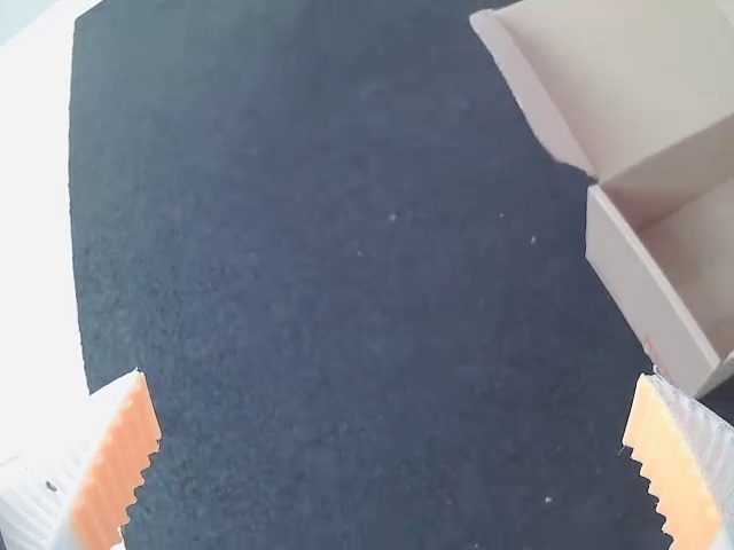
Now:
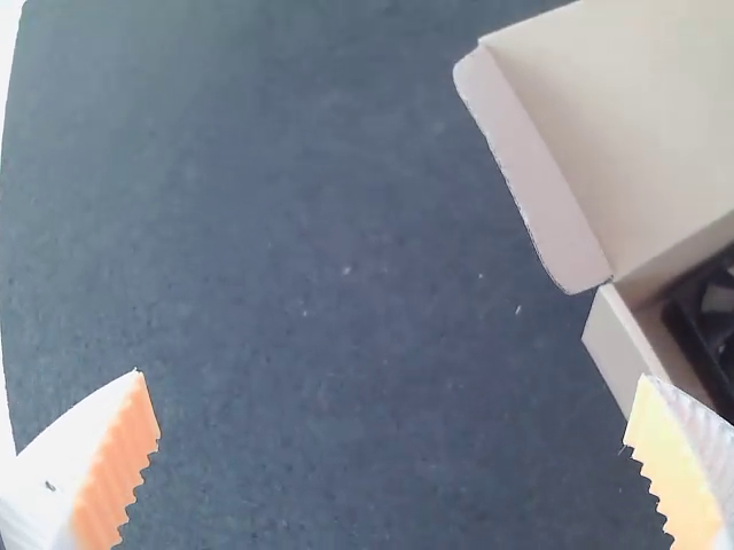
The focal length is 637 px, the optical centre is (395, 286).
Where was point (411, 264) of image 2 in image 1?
[445, 210]
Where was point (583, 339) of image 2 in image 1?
[586, 255]
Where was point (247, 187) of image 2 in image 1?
[305, 159]
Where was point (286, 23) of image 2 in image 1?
[330, 29]
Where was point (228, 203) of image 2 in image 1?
[290, 173]
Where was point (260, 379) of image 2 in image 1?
[322, 309]
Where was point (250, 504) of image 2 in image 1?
[312, 414]
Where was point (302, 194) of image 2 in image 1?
[352, 162]
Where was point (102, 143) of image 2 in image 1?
[171, 133]
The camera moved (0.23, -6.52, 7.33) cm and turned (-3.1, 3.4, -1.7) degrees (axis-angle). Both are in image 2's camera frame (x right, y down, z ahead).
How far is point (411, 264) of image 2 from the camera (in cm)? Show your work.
In image 1: (445, 210)
Lens distortion: small
Corrected for the turn = (445, 210) rotated by (3.1, -3.4, 1.7) degrees = (410, 176)
Shift in y = 176 - 264 = -88 px
Pixels from centre = 176 - 286 = -110 px
Depth = (focal length * move down - pixels from centre * move ahead) / shift = (637 * (-6.52) - (-110) * 7.33) / (-88) = (-4153.24 - (-806.3)) / (-88) = -3346.94 / (-88) = 38.0 cm
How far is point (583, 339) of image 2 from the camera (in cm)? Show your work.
In image 1: (586, 255)
Lens distortion: too large to triangulate
Depth by eye ~ 33.4 cm
